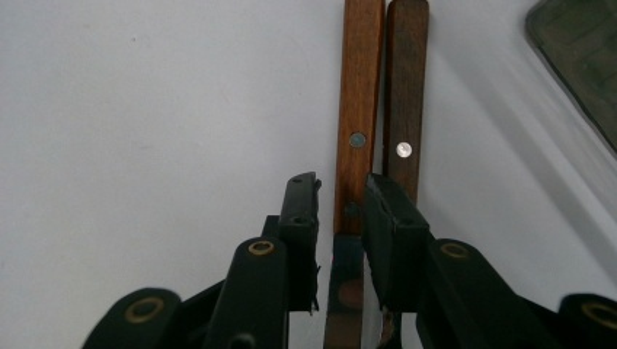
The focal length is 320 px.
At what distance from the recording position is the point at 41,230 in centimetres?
13.6

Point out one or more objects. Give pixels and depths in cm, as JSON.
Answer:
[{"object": "knife", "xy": [403, 102], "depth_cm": 12.1}, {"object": "fork", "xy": [358, 109], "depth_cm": 9.2}]

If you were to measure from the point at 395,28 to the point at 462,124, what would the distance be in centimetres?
4.7

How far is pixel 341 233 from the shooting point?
0.098m

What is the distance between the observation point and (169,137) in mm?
135

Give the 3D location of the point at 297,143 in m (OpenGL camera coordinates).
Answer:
(-0.004, 0.013, -0.132)

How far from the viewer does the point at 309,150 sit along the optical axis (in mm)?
132

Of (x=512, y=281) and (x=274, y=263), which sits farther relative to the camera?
(x=512, y=281)

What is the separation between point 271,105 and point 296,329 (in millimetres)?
92

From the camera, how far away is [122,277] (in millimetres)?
133

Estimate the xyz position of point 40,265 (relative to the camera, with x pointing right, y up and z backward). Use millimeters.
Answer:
(-115, -39, -135)

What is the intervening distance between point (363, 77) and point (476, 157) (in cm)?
6.8

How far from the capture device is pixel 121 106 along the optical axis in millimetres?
137

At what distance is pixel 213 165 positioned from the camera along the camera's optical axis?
13.3 centimetres

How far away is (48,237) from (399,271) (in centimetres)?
14.7

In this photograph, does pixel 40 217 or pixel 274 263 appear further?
pixel 40 217

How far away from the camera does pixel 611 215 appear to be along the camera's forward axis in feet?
0.406
